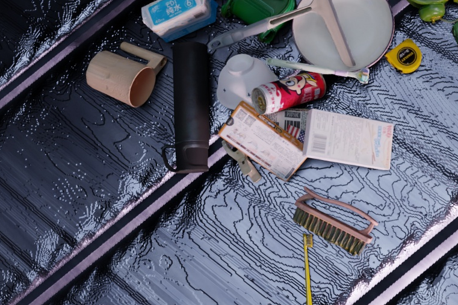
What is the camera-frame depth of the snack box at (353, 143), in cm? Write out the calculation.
Edges: (306, 132), (391, 147)
Real size parallel to the image plane ≈ 15.3 cm
Size in the image = √((391 − 306)² + (147 − 132)²) = 86 px
Focal length ≈ 550 px
Depth = focal length × real size / size in the image = 550 × 15.3 / 86 = 97.8 cm
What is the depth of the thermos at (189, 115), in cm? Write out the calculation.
Edges: (191, 41), (184, 173)
Real size parallel to the image plane ≈ 24.9 cm
Size in the image = √((191 − 184)² + (173 − 41)²) = 132 px
Depth = focal length × real size / size in the image = 550 × 24.9 / 132 = 103.8 cm
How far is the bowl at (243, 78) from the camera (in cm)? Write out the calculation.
Edges: (219, 102), (264, 61)
Real size parallel to the image plane ≈ 11.2 cm
Size in the image = √((264 − 219)² + (102 − 61)²) = 61 px
Depth = focal length × real size / size in the image = 550 × 11.2 / 61 = 101.0 cm
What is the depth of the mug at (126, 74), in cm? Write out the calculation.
Edges: (91, 59), (153, 88)
Real size parallel to the image plane ≈ 13.5 cm
Size in the image = √((153 − 91)² + (88 − 59)²) = 68 px
Depth = focal length × real size / size in the image = 550 × 13.5 / 68 = 109.2 cm
